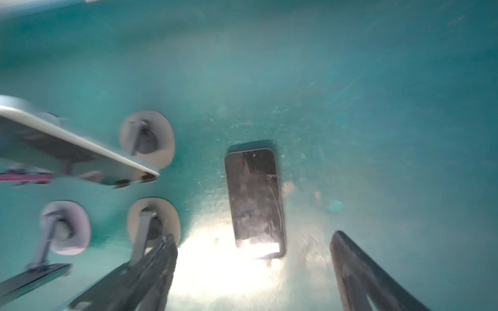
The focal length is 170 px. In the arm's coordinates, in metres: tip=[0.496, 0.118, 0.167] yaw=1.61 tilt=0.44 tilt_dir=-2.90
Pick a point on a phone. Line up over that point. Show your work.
Phone: pixel (254, 199)
Where the gripper would land: (258, 178)
Error right in the picture ~ -0.006 m
Error up in the picture ~ -0.028 m
Picture right, in the arm's axes = (cos(yaw), sin(yaw)) = (cos(1.61), sin(1.61)) = (-0.039, 0.999)
Picture up, in the arm's axes = (-sin(yaw), cos(yaw)) = (-0.999, -0.039)
Move = error right * picture right + error up * picture up = -0.006 * (-0.039, 0.999) + (-0.028) * (-0.999, -0.039) = (0.028, -0.005) m
New position = tip + move = (0.496, 0.118) + (0.028, -0.005) = (0.524, 0.113) m
Length of the move = sqrt(0.028**2 + (-0.005)**2) = 0.028 m
Already lined up (within 0.02 m)? 0.028 >= 0.02, so no
